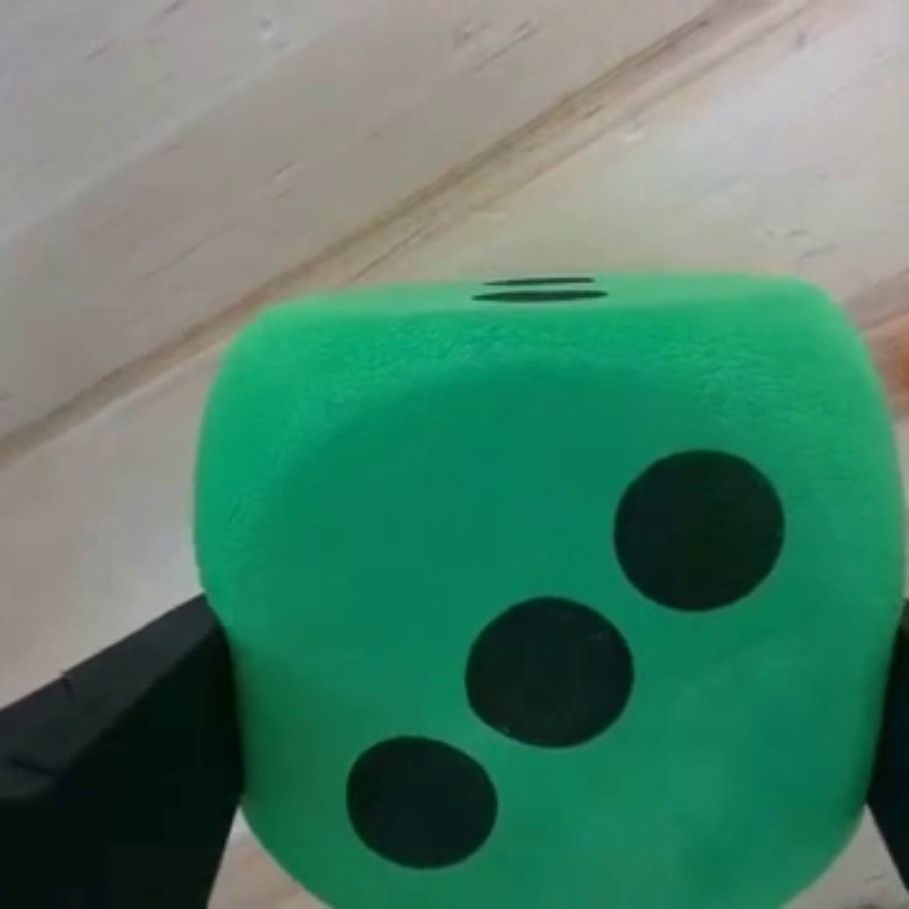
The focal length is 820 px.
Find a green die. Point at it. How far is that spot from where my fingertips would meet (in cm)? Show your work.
Where the fingertips would meet: pixel (550, 605), depth ≈ 11.0 cm
Green die: pixel (549, 594), depth ≈ 8.3 cm
Forward = object depth - fingertip depth = 8.3 - 11.0 = -2.7 cm
Right of the fingertips ≈ -0.3 cm
Down from the fingertips ≈ -0.6 cm
Total distance = sqrt(forward^2 + right^2 + down^2) = sqrt((-2.7)^2 + (-0.3)^2 + (-0.6)^2) = 2.8 cm
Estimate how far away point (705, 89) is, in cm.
14.2
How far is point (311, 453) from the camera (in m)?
0.081
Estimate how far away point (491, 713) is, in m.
0.086
